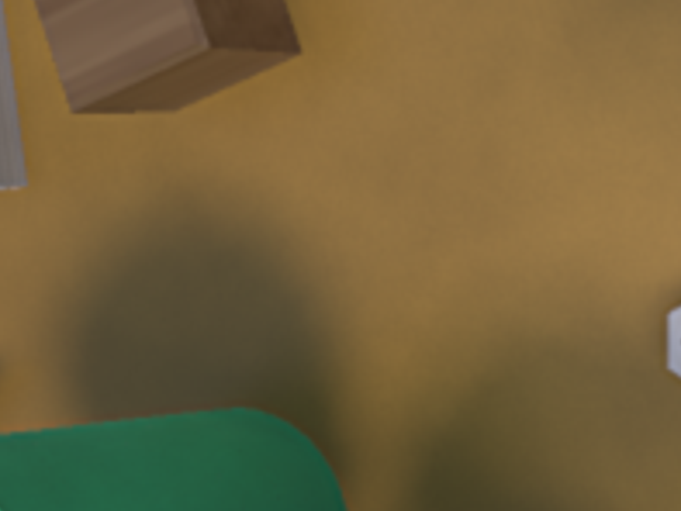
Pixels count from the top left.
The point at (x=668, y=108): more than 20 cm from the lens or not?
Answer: yes
